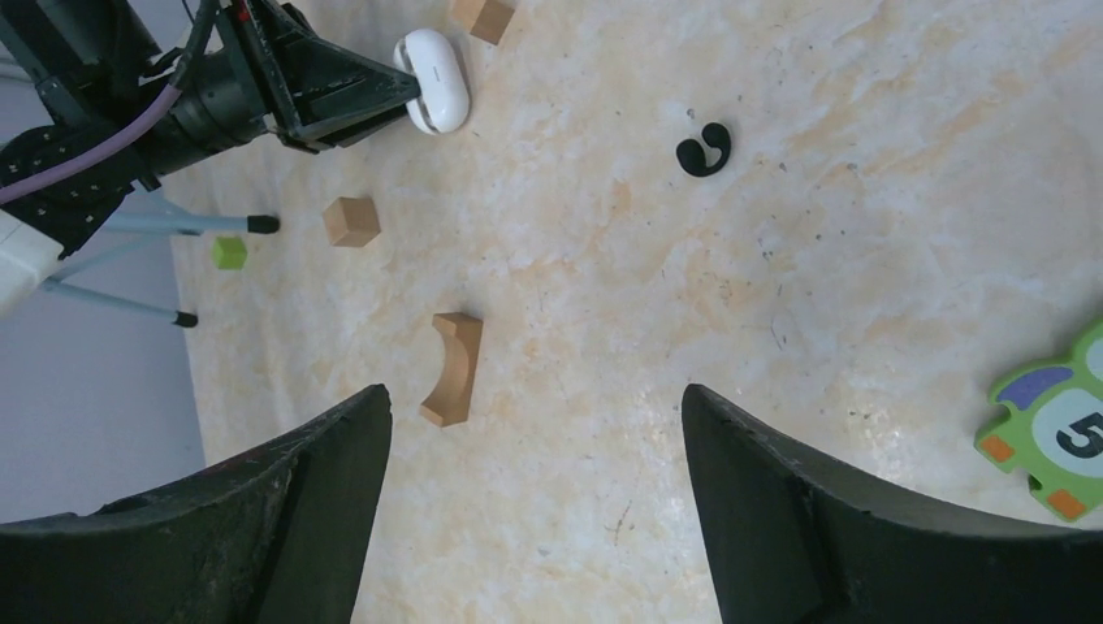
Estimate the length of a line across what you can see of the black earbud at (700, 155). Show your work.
Real size ≈ 2.6 cm
Endpoints: (683, 167), (730, 136)
Size in pixels = √((730 - 683)² + (167 - 136)²) = 56 px
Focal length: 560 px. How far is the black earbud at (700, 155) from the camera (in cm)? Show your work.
Distance from the camera = focal length × real size / size in pixels = 560 × 2.6 / 56 = 26.0 cm
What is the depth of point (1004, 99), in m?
0.21
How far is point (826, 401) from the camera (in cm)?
25.6
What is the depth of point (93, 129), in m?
0.33
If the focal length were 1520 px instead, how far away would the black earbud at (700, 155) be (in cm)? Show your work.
Distance from the camera = focal length × real size / size in pixels = 1520 × 2.6 / 56 = 70.6 cm
